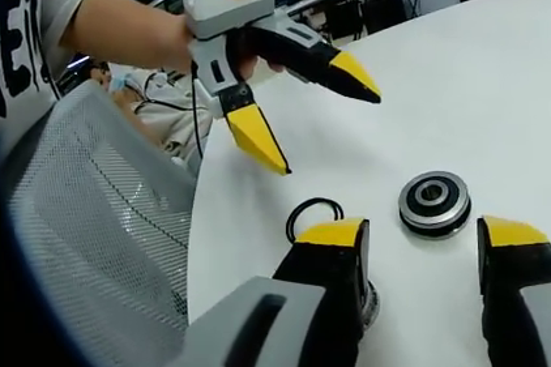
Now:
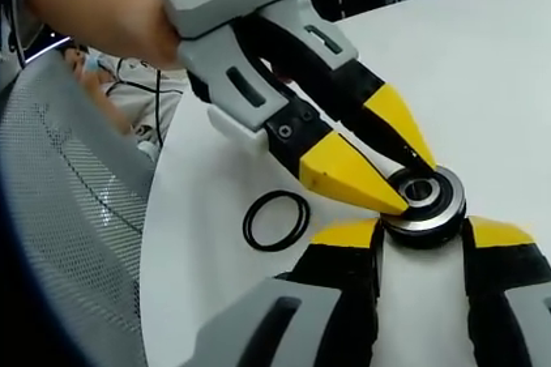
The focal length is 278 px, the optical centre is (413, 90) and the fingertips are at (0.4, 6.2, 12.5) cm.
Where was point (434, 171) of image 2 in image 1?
[443, 176]
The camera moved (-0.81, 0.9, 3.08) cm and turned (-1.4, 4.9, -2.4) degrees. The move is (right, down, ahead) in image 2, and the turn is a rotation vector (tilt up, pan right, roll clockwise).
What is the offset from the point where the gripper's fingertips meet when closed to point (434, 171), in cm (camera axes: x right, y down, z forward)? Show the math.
In image 1: (443, 176)
Lens distortion: small
Without the rotation = (443, 176) rotated by (1.4, -4.9, 2.4) degrees = (416, 169)
Parallax in x = 416 - 434 = -18 px
Pixels from centre = 416 - 413 = 3 px
Depth = (focal length * move right - pixels from centre * move ahead) / parallax = (278 * (-0.81) - 3 * 3.08) / (-18) = (-225.18 - 9.24) / (-18) = -234.42 / (-18) = 13.0 cm
Right of the camera = (x - centre x) * depth / focal length = (434 - 413) * 13.0 / 278 = 1.0 cm
Down from the camera = (y - centre y) * depth / focal length = (171 - 90) * 13.0 / 278 = 3.8 cm
From the fingertips = (right, down, depth) - fingertips = (1.0, 3.8, 13.0) - (0.4, 6.2, 12.5) = (0.6, -2.4, 0.5) cm
Between the fingers? no
